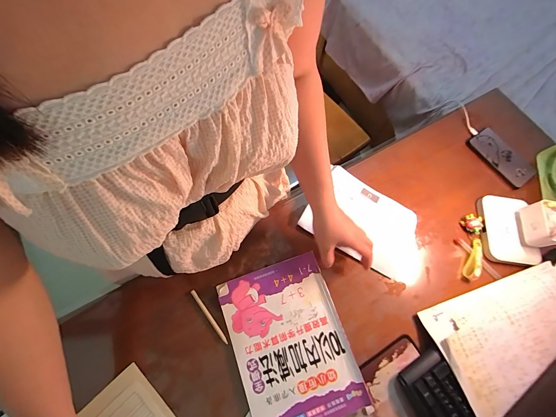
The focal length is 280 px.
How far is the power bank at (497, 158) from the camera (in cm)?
64.0
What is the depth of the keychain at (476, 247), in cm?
54.3
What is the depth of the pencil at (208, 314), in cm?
47.8
